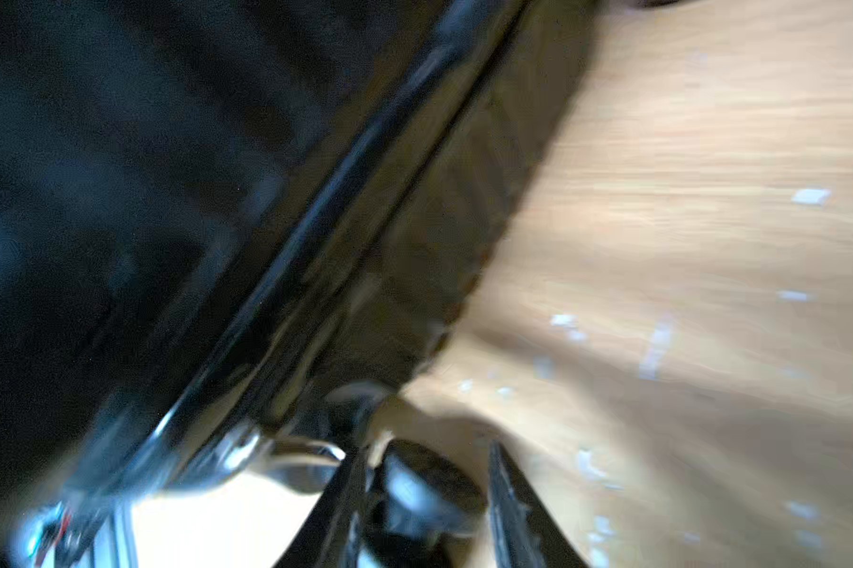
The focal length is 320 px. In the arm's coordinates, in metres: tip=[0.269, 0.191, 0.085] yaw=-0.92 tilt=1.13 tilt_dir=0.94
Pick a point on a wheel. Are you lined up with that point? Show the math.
Wheel: at (414, 491)
Spot straight below the gripper: (497, 481)
Error right in the image ~ -0.020 m
Error up in the image ~ -0.005 m
Image right, in the arm's axes = (cos(yaw), sin(yaw)) = (cos(-0.92), sin(-0.92)) = (0.606, -0.796)
Image up, in the arm's axes = (-sin(yaw), cos(yaw)) = (0.796, 0.606)
Move = error right * image right + error up * image up = -0.020 * (0.606, -0.796) + (-0.005) * (0.796, 0.606) = (-0.016, 0.013) m
Target = tip + move = (0.269, 0.191) + (-0.016, 0.013) = (0.253, 0.204) m
Length of the move = sqrt((-0.016)**2 + 0.013**2) = 0.021 m
Lined up (within 0.02 m)? 0.021 >= 0.02, so no
